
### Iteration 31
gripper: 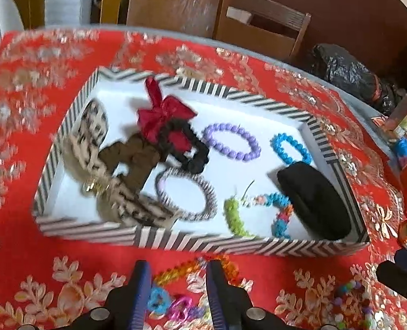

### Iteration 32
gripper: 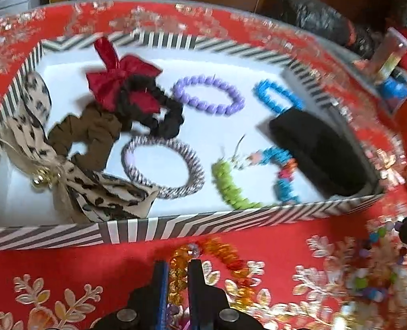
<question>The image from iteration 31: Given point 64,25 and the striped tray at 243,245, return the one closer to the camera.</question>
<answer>the striped tray at 243,245</answer>
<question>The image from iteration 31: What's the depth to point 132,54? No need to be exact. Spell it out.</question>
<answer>four hundred thirty millimetres</answer>
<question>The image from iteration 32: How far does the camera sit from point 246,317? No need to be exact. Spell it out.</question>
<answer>seventy-two millimetres</answer>
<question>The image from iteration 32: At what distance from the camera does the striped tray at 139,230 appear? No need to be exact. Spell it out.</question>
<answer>one hundred twenty-six millimetres</answer>
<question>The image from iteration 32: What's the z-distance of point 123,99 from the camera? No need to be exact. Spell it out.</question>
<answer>one hundred seventy-five millimetres</answer>
